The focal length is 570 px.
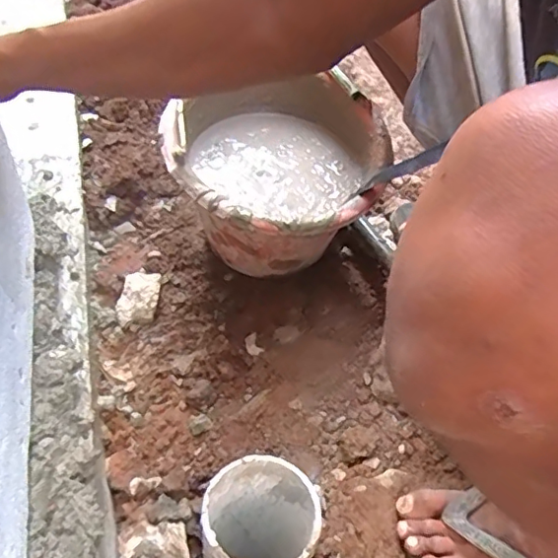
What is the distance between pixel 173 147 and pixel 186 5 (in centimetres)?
24.8

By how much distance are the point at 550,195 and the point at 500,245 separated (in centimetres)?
1.9

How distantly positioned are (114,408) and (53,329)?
0.373 feet

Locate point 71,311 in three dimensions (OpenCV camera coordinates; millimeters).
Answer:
(-250, 39, 684)

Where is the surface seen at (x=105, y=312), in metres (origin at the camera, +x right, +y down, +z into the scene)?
(-0.221, 0.042, 0.725)

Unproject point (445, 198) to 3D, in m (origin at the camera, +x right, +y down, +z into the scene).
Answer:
(0.055, -0.027, 0.188)

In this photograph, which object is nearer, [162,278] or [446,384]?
[446,384]

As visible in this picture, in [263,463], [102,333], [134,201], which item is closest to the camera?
[263,463]

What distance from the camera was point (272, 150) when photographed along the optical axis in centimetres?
75.0

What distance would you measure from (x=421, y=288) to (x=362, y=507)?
0.493m

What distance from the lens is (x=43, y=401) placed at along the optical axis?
22.29 inches

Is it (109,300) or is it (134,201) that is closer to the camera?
(109,300)

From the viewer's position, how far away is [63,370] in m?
0.585

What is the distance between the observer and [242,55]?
15.80 inches

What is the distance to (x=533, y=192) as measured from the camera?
16.2 cm

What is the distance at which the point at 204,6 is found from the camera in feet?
1.320

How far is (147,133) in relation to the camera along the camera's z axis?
975mm

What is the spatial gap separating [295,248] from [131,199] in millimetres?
294

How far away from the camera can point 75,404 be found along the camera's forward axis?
0.595 meters

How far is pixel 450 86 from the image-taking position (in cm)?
55.4

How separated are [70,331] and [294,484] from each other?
309mm

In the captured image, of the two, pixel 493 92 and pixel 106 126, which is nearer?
pixel 493 92

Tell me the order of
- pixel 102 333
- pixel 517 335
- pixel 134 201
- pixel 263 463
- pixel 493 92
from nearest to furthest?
pixel 517 335 → pixel 493 92 → pixel 263 463 → pixel 102 333 → pixel 134 201
